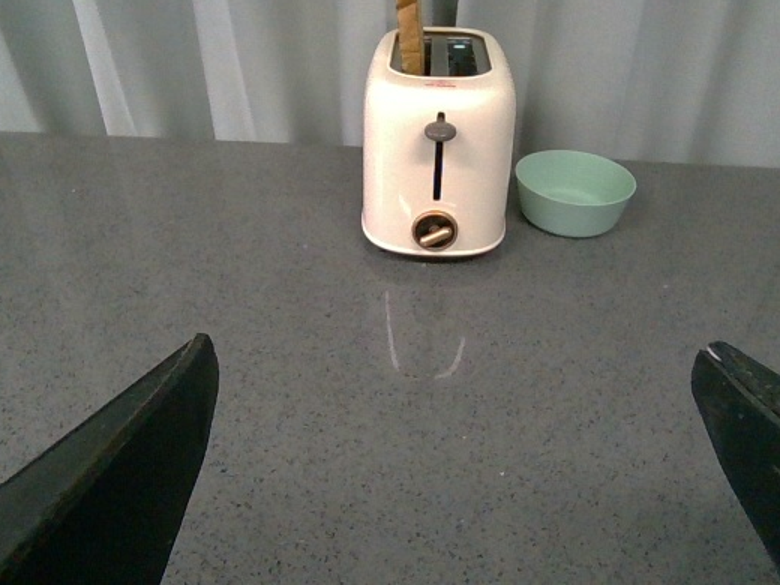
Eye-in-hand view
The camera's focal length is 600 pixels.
Not the length, the width: how wide is the toaster?
[a] 10.4 inches
[b] 4.8 inches
[c] 1.0 inches
[d] 2.3 inches
-> [b] 4.8 inches
what is distance of the toaster to the camera
[a] 7.6 inches
[b] 11.7 inches
[c] 18.1 inches
-> [c] 18.1 inches
